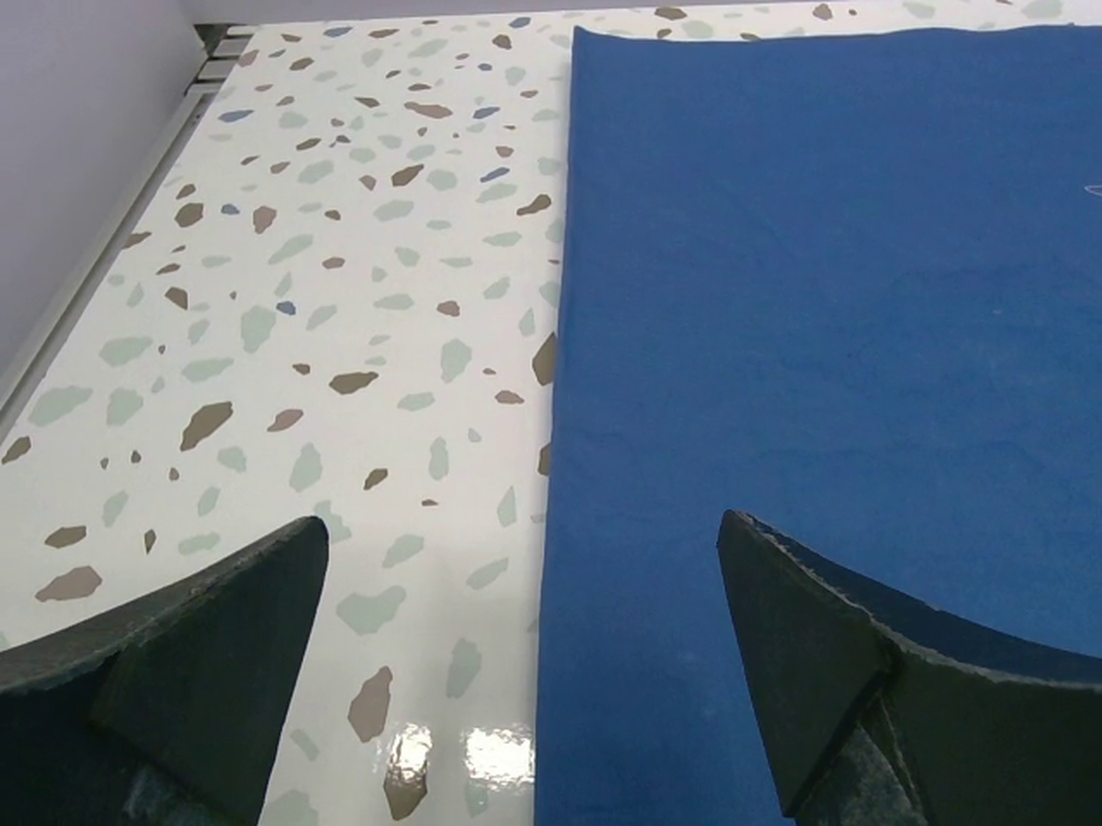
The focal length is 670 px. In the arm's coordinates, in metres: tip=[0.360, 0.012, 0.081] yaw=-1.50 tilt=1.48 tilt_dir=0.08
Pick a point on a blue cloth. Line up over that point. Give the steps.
Blue cloth: at (832, 319)
Spot straight below the gripper: (552, 632)
Error right in the picture: about 0.111 m
Error up in the picture: about 0.120 m
Picture right, in the arm's axes = (cos(yaw), sin(yaw)) = (cos(-1.50), sin(-1.50)) = (0.071, -0.997)
Picture up, in the arm's axes = (-sin(yaw), cos(yaw)) = (0.997, 0.071)
Move = error right * picture right + error up * picture up = 0.111 * (0.071, -0.997) + 0.120 * (0.997, 0.071) = (0.128, -0.102) m
Goal = tip + move = (0.360, 0.012) + (0.128, -0.102) = (0.488, -0.090) m
Length of the move = sqrt(0.128^2 + (-0.102)^2) = 0.164 m
Lined up before moving (within 0.02 m)? 0.164 >= 0.02, so no
